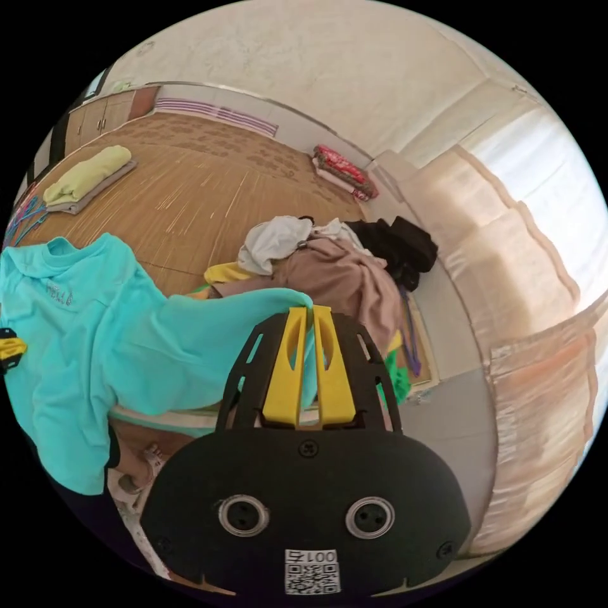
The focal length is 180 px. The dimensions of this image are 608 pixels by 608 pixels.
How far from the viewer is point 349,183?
1145mm

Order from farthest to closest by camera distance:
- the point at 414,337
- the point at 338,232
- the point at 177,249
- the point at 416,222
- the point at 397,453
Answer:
the point at 416,222 → the point at 414,337 → the point at 338,232 → the point at 177,249 → the point at 397,453

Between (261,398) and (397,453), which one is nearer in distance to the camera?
(397,453)

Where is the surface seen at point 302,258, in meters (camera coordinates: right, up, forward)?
(-0.006, 0.089, 0.302)

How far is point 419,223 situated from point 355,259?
3.196 ft

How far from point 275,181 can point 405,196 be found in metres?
0.900

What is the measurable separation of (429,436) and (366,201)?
1.738 m

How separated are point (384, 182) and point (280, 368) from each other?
1.679m

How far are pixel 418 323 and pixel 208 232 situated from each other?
3.000ft

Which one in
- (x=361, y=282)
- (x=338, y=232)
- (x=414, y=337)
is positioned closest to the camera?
(x=361, y=282)

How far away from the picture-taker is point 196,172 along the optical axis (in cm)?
47.9

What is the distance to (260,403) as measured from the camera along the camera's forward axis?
0.062 metres

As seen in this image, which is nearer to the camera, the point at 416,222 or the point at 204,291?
the point at 204,291

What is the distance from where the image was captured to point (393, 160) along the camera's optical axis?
1117mm

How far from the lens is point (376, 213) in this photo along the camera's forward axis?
119.8cm

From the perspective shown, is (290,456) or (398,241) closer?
(290,456)

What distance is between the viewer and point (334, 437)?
47 mm

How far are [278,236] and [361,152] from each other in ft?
5.734

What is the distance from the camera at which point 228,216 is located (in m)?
0.462

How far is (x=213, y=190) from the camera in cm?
48.1

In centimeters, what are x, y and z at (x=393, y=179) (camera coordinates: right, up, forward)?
(70.1, 103.1, 109.7)

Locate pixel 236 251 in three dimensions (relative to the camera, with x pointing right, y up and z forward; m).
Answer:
(-0.176, 0.146, 0.422)

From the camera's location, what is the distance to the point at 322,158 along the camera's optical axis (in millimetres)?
1044
